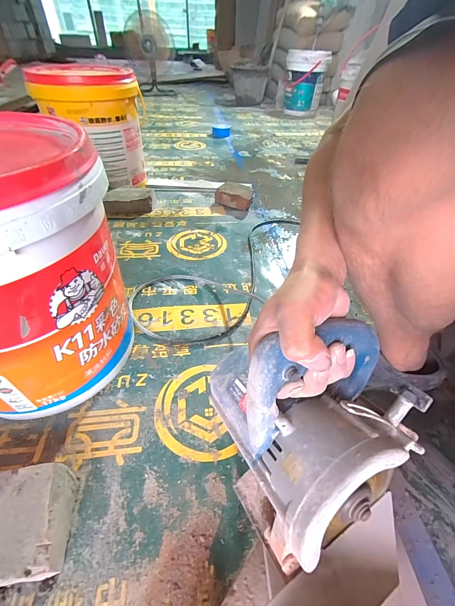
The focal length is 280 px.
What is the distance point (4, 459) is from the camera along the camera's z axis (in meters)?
0.385

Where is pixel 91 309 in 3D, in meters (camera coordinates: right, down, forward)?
(-0.183, 0.009, 0.371)

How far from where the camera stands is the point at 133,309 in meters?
0.601

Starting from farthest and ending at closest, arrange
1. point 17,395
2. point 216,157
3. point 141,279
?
point 216,157, point 141,279, point 17,395

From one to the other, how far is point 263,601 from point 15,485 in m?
0.298

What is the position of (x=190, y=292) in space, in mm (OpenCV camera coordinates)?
(-86, -26, 647)

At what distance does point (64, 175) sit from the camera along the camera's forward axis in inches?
10.65

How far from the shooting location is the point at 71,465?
1.257 feet

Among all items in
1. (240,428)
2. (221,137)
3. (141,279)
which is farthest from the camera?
(221,137)

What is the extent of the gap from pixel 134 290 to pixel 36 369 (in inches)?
12.27

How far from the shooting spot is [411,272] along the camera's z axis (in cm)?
22.6

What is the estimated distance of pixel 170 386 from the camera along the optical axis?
0.473 meters

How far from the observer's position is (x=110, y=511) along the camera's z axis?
34.8cm

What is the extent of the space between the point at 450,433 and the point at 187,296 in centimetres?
53.2

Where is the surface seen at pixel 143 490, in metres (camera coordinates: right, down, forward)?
(-0.111, 0.248, 0.365)

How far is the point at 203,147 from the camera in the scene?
1.468 metres

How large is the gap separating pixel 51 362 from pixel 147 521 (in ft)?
0.768

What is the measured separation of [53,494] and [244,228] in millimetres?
764

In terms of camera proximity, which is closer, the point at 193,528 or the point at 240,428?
the point at 240,428

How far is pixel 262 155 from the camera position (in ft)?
4.660

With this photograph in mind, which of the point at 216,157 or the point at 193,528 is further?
the point at 216,157

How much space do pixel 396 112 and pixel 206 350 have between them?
1.459ft

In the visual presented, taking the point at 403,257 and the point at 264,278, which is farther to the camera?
the point at 264,278
